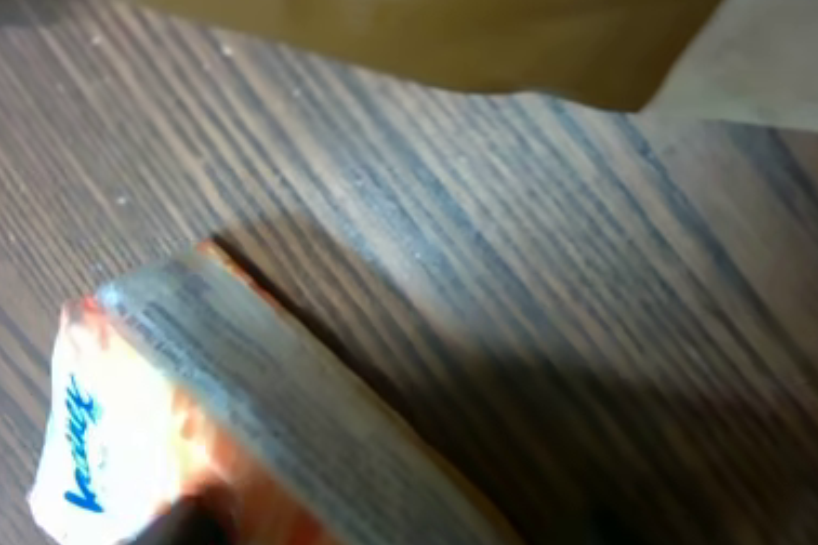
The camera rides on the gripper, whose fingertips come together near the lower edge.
To reach the packet located at (208, 403), the hand has to go left.
The packet located at (208, 403) lies at roughly 0.088 meters from the camera.
Per the wrist feed, pointing the jaws at the packet located at (208, 403) needs a move up.
